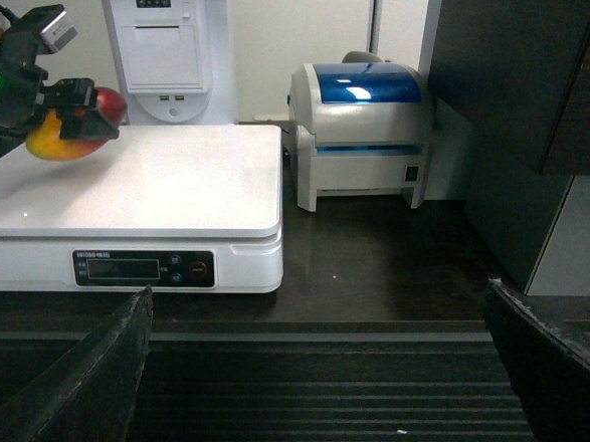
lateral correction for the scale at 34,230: Left
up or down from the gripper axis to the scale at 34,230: Down
